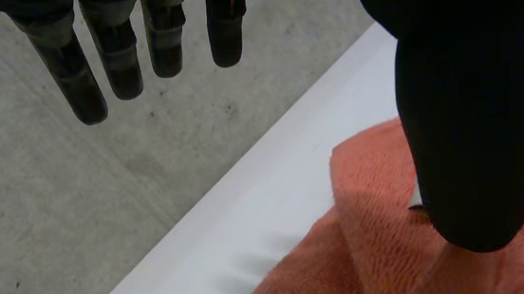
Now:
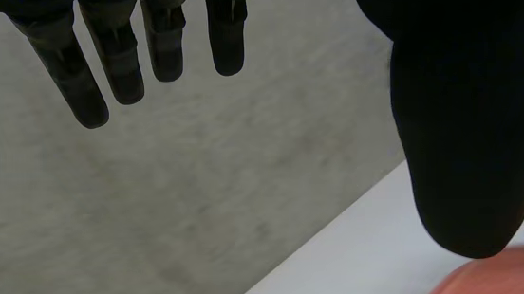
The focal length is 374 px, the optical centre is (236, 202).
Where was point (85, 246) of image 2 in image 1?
[35, 143]
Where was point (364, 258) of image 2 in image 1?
[343, 102]
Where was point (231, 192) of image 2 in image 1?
[190, 70]
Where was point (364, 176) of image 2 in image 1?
[332, 45]
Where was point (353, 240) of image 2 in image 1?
[329, 96]
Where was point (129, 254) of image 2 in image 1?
[88, 148]
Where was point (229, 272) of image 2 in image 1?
[201, 158]
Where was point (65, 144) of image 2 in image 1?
out of view
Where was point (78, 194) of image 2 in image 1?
[13, 86]
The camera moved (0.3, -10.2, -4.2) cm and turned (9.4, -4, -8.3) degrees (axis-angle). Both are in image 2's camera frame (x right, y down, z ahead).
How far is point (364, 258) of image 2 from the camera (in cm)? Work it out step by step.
In image 1: (343, 102)
Lens distortion: small
Corrected for the turn = (343, 102) rotated by (-9.4, 4, 8.3) degrees = (378, 182)
Parallax in y = 182 - 258 = -76 px
Pixels from centre = 182 - 202 = -20 px
Depth = (focal length * move down - pixels from centre * move ahead) / parallax = (374 * (-10.2) - (-20) * (-4.2)) / (-76) = (-3814.8 - 84) / (-76) = -3898.8 / (-76) = 51.3 cm
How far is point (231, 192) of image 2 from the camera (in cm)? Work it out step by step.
In image 1: (190, 70)
Lens distortion: small
Corrected for the turn = (190, 70) rotated by (-9.4, 4, 8.3) degrees = (232, 133)
Parallax in y = 133 - 192 = -59 px
Pixels from centre = 133 - 202 = -69 px
Depth = (focal length * move down - pixels from centre * move ahead) / parallax = (374 * (-10.2) - (-69) * (-4.2)) / (-59) = (-3814.8 - 289.8) / (-59) = -4104.6 / (-59) = 69.6 cm
